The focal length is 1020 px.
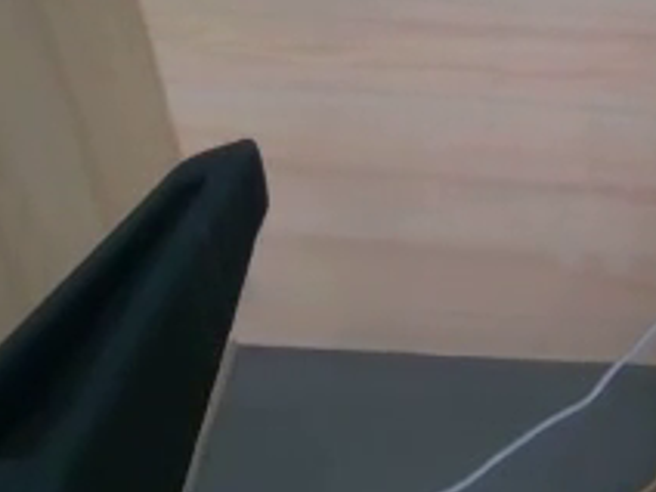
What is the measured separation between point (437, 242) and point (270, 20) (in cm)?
32.5

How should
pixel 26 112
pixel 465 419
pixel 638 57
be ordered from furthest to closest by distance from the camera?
pixel 465 419
pixel 638 57
pixel 26 112

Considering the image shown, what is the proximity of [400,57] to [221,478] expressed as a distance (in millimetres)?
545

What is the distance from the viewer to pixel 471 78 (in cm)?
97.4

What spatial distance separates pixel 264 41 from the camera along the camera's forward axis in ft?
3.26

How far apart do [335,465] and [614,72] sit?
0.57 meters

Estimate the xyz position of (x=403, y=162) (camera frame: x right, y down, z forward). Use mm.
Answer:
(81, -84, 1071)

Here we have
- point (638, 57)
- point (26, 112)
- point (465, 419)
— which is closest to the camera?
point (26, 112)

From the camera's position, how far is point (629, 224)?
3.537ft

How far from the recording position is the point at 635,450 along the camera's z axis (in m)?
1.17

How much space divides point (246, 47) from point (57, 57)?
0.641 ft

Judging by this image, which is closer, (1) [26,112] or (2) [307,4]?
(1) [26,112]

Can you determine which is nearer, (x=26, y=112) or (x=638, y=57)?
(x=26, y=112)

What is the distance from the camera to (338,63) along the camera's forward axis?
99.4 centimetres

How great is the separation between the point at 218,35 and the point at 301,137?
13.6 cm

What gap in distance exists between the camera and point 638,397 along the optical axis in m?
1.21

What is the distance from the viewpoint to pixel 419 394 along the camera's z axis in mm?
1262

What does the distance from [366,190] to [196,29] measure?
0.798 feet

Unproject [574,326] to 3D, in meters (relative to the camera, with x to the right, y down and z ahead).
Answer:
(0.299, 0.102, 1.223)

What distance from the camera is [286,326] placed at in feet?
4.33

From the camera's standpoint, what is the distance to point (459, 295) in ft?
3.99

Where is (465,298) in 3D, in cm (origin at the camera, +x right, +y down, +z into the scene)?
(16.5, 6.6, 121.8)
